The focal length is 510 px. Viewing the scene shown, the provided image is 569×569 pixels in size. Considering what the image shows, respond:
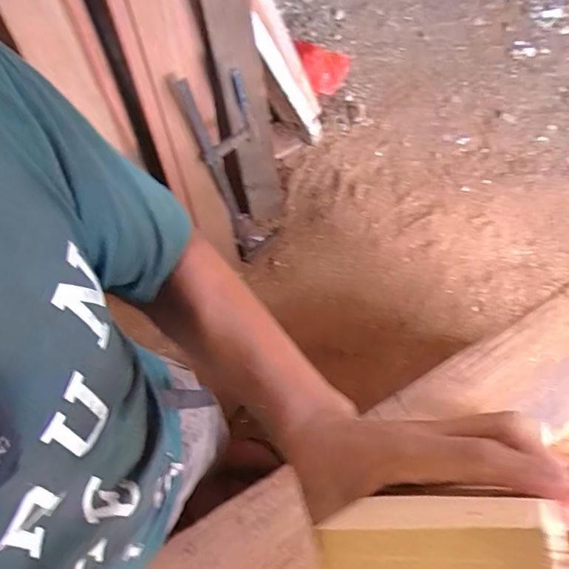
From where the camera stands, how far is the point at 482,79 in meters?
2.138

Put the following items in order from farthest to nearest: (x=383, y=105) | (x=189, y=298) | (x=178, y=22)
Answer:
(x=383, y=105) → (x=178, y=22) → (x=189, y=298)

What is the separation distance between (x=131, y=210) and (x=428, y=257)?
4.823ft

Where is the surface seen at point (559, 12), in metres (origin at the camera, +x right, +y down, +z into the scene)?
(1.231, -1.218, 2.286)

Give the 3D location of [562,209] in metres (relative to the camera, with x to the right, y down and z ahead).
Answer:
(1.015, -0.274, 1.859)

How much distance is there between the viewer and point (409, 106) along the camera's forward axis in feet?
6.649

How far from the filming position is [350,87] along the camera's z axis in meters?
2.016

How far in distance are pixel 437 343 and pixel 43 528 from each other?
55.08 inches

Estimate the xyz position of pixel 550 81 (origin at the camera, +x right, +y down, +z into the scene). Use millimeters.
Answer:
(1121, -856, 2152)

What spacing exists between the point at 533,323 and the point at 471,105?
1.444 m

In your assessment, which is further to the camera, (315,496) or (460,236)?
(460,236)

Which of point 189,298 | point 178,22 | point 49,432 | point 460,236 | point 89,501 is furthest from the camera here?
point 460,236

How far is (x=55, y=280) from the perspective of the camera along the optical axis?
0.896 feet

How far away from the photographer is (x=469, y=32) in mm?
2205

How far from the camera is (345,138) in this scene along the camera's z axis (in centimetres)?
191.7

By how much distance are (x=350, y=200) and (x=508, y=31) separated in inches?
48.78

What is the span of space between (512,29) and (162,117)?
71.90 inches

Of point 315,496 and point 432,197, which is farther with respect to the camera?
point 432,197

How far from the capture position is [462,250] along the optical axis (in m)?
1.724

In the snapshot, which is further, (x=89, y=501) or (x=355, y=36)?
(x=355, y=36)

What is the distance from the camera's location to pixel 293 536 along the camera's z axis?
28.87 inches

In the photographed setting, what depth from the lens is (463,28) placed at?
2.202 meters

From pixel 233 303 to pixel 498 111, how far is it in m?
2.036
